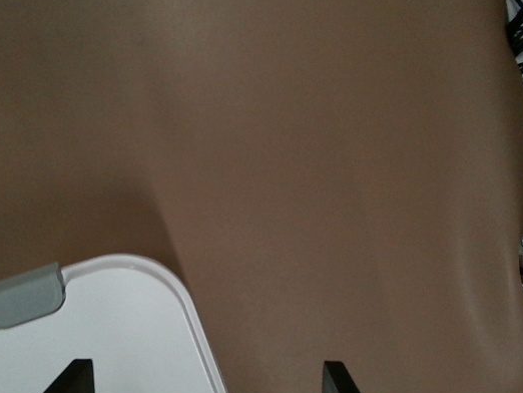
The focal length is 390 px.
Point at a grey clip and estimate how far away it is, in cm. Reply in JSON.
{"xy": [19, 296], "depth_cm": 28.6}
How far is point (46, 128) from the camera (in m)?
0.424
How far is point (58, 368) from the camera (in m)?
0.302
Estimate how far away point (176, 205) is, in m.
0.447
